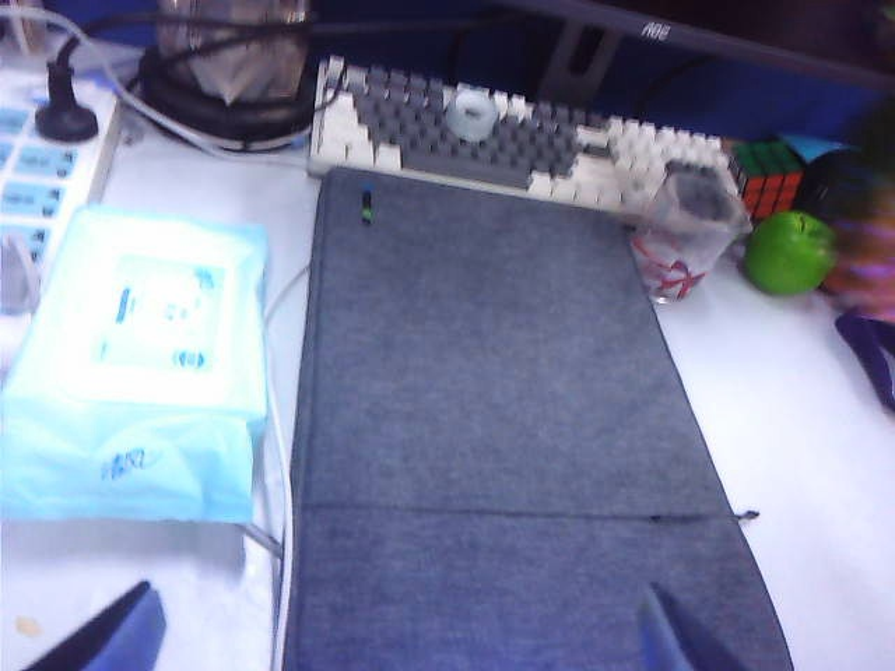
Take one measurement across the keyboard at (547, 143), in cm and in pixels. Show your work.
Real size ≈ 43.0 cm
Edge pixels: (316, 114), (728, 167)
Size in the image = √((728 − 316)² + (167 − 114)²) = 415 px
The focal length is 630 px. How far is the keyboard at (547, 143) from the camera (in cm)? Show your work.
Depth = focal length × real size / size in the image = 630 × 43.0 / 415 = 65.3 cm
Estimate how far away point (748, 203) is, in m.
0.676
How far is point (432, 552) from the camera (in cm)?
33.2
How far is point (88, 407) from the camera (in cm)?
30.2
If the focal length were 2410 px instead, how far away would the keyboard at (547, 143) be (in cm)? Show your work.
Depth = focal length × real size / size in the image = 2410 × 43.0 / 415 = 249.7 cm
